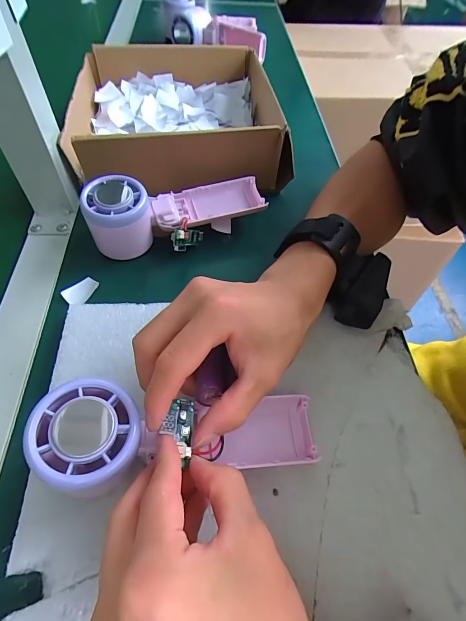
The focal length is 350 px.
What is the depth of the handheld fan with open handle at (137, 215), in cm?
32.6
